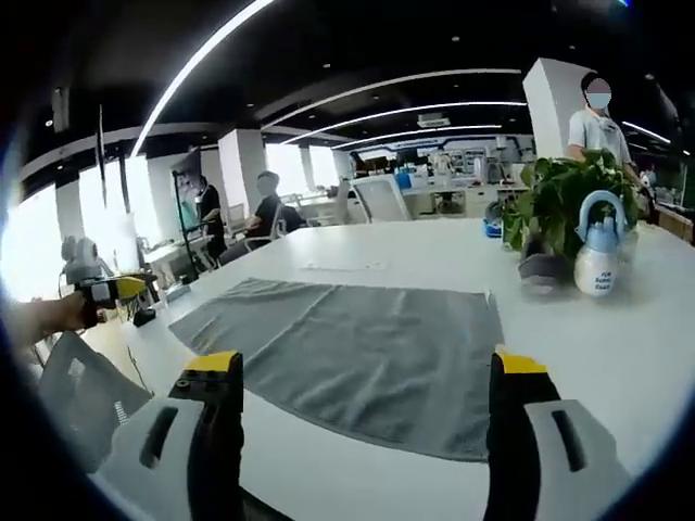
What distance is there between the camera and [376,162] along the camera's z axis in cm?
565.5

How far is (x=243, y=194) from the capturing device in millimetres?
4068

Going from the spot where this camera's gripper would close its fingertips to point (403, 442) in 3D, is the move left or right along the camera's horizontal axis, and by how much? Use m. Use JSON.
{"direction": "right", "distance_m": 0.034}

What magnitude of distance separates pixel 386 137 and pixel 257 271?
629.2cm

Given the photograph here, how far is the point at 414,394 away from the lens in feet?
0.767

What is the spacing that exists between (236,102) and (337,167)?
10.728 feet

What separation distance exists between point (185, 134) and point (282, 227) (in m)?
3.182

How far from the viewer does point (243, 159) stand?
3939 mm

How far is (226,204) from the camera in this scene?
4.406m

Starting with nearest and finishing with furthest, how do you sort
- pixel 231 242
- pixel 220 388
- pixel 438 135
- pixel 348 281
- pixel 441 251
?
1. pixel 220 388
2. pixel 348 281
3. pixel 441 251
4. pixel 231 242
5. pixel 438 135

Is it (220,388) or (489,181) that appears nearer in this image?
(220,388)

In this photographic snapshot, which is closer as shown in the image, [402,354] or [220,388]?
[220,388]

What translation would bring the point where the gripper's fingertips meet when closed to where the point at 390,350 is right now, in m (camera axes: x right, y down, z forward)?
(0.035, 0.089, 0.191)

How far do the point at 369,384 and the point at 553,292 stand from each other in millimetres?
404

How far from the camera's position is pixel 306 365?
30.5 centimetres

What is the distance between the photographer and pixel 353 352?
323 mm

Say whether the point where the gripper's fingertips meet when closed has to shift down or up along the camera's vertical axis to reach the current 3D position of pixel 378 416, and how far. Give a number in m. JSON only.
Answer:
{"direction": "down", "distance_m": 0.129}

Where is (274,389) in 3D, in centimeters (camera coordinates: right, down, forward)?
(-11.7, 18.7, 25.9)

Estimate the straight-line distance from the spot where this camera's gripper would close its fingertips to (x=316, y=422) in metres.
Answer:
0.172

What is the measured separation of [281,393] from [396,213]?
122.3cm

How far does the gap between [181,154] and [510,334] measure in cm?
577.3

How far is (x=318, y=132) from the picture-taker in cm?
548.9

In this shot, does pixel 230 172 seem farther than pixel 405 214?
Yes

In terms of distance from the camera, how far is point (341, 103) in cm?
411.8

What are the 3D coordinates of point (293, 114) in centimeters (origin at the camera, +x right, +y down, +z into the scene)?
(-137.1, -290.8, 404.1)

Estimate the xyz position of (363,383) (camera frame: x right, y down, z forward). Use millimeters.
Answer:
(5, 169, 263)

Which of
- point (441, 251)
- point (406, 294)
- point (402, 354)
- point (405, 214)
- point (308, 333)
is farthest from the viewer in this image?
point (405, 214)
